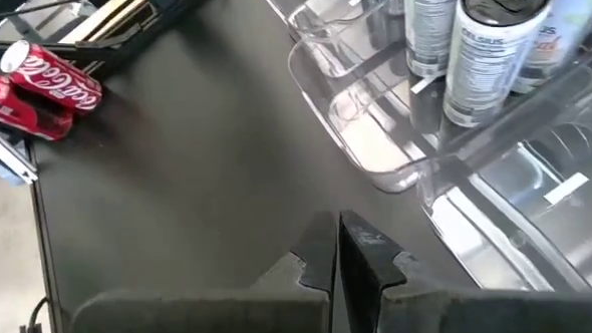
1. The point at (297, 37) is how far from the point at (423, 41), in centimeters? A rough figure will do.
21 cm.
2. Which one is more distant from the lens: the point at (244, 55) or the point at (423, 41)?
The point at (244, 55).
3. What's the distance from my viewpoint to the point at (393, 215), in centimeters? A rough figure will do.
35 cm.
